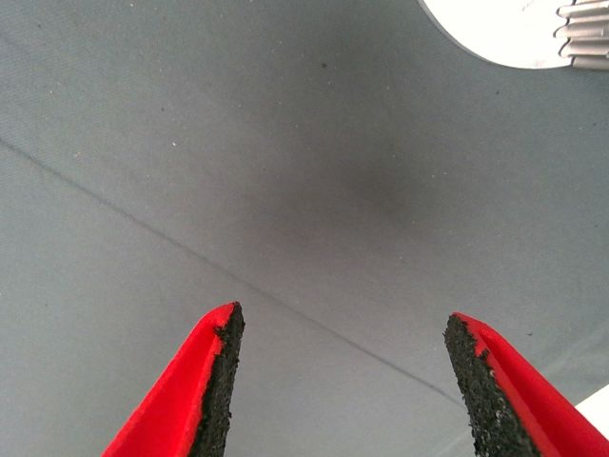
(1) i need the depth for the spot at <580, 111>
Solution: The camera is 17.1 cm from the spot at <580, 111>.
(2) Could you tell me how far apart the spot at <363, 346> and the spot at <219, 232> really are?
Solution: ~11.2 cm
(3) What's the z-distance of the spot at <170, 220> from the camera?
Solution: 18.3 cm from the camera.
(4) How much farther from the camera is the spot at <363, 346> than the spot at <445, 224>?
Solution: 3.3 cm.
